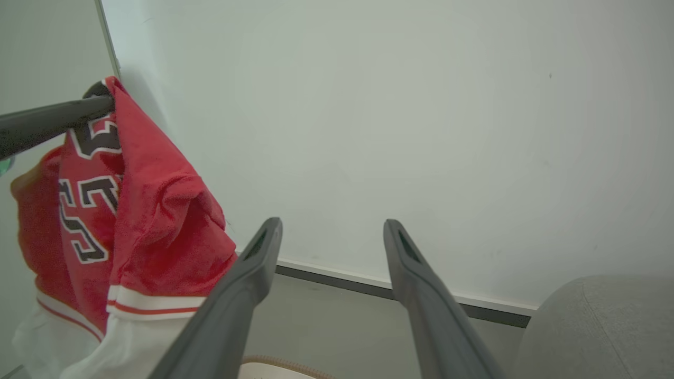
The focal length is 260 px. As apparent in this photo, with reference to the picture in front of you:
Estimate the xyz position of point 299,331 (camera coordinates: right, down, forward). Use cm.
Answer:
(-10.7, 39.0, 67.2)

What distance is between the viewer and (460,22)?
49.3 centimetres

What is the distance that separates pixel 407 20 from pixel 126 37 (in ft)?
2.890

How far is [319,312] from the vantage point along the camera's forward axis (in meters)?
0.732

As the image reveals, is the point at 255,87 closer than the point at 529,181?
No

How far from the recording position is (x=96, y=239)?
17.7 cm

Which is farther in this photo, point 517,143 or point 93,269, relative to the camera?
point 517,143

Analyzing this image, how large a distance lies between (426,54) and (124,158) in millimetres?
541

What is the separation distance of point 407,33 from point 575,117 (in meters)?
0.350

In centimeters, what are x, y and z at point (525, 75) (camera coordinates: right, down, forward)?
(34.2, -20.8, 47.9)

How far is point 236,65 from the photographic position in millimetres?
706

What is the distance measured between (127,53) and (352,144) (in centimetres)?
82.6

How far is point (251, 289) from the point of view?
77mm

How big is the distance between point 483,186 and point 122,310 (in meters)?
0.623

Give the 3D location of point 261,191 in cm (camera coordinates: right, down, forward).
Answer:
(-24.5, 0.8, 81.7)

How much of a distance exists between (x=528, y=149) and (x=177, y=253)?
608 mm

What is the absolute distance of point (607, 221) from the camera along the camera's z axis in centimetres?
49.2

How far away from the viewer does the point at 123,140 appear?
17.8 cm

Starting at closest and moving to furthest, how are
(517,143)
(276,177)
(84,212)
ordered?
(84,212)
(517,143)
(276,177)

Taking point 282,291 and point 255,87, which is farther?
point 282,291

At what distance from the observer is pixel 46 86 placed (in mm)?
658

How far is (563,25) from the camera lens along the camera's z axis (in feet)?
1.429

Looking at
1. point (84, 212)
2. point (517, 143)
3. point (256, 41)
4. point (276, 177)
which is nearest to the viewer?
point (84, 212)
